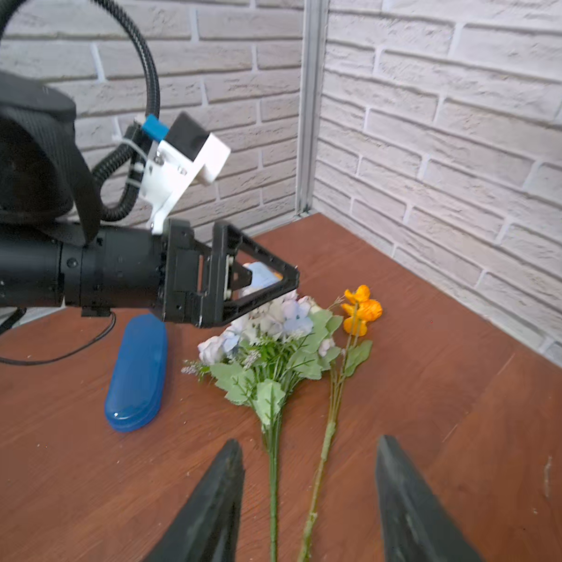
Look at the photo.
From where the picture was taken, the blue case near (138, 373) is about 39.8 centimeters away.
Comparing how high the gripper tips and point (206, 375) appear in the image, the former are lower.
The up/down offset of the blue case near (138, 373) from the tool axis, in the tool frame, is 19.6 centimeters down.
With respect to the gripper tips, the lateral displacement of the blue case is 21.0 centimeters left.
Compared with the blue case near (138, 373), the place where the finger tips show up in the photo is lower.
